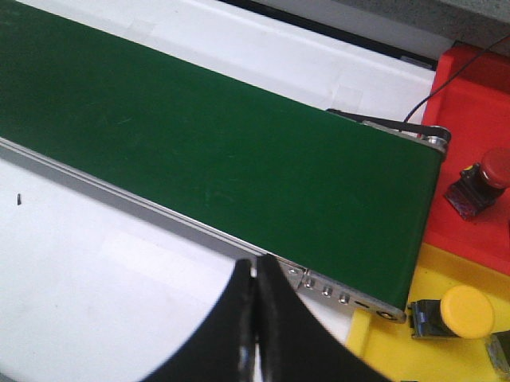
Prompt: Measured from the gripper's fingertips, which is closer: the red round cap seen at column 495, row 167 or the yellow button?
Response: yellow button

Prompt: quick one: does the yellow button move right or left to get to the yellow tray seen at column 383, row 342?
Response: left

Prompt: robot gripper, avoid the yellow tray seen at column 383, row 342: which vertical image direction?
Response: up

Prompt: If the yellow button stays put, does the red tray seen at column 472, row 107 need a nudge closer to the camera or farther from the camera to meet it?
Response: closer

